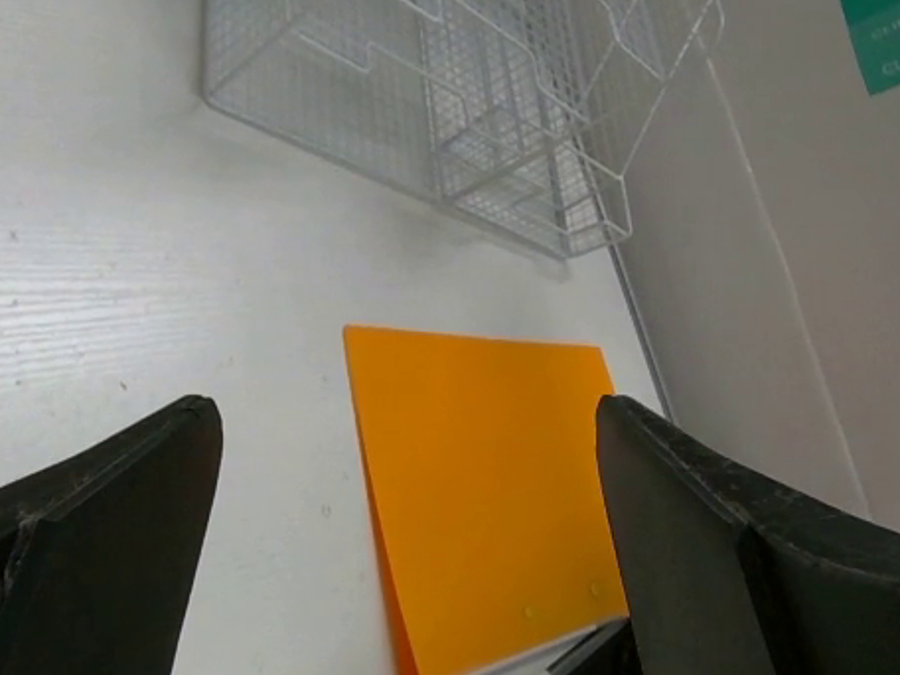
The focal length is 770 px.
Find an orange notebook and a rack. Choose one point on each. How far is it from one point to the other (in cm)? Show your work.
Orange notebook: pixel (498, 567), depth ≈ 54.9 cm
Rack: pixel (551, 54), depth ≈ 88.2 cm
Difference across the image ≈ 49.1 cm
Depth difference = 88.2 − 54.9 = 33.3 cm
Straight-line distance = √(difference across the image² + depth difference²) = √(49.1² + 33.3²) = 59.3 cm
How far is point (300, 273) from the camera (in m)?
0.505
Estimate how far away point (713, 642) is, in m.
0.087
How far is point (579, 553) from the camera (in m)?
0.617
